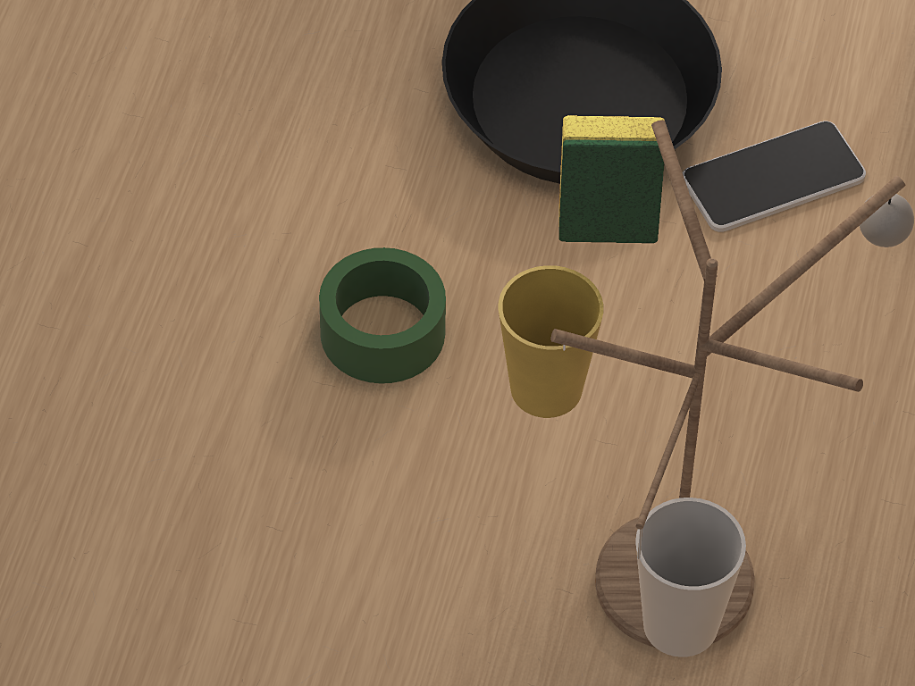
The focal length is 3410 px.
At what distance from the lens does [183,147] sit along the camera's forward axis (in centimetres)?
292.0

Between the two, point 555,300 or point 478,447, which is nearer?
point 555,300

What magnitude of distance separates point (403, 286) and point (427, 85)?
236 mm

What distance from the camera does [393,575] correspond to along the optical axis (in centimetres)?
266.5

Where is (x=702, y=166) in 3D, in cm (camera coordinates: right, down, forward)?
(20.9, -15.0, 290.4)

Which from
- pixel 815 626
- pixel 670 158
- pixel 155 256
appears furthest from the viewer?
pixel 155 256

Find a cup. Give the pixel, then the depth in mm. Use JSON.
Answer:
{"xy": [687, 573], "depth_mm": 2453}

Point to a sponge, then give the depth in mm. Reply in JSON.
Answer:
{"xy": [609, 179], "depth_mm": 2417}

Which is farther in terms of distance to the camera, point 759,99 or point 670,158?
point 759,99

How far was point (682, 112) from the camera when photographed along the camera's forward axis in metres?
2.945

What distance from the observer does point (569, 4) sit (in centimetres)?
300.4

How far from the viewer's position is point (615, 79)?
2.966 m

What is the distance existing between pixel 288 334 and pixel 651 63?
16.77 inches

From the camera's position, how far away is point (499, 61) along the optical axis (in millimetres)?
2977

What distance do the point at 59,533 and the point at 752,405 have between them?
56.8cm

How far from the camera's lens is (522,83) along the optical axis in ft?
9.717

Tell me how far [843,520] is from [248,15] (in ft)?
2.365

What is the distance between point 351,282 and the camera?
279.6cm

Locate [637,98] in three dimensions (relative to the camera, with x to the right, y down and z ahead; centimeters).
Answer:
(15.6, -21.2, 295.3)
